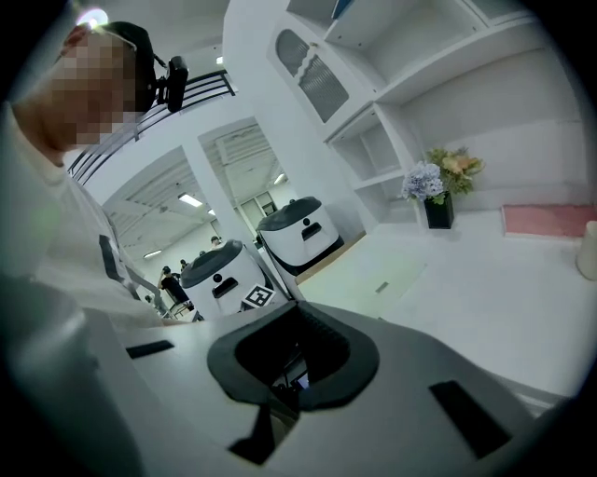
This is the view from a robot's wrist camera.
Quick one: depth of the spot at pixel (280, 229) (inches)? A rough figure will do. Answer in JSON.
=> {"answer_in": 37}
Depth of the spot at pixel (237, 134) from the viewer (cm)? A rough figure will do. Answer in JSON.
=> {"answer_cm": 205}
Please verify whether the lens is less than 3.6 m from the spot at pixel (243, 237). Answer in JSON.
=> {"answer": true}
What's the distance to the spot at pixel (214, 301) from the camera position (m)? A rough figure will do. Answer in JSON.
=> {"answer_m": 0.74}
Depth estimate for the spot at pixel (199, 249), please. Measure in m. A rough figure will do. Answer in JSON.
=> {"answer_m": 3.98}
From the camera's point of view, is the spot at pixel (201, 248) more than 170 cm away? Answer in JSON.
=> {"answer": true}
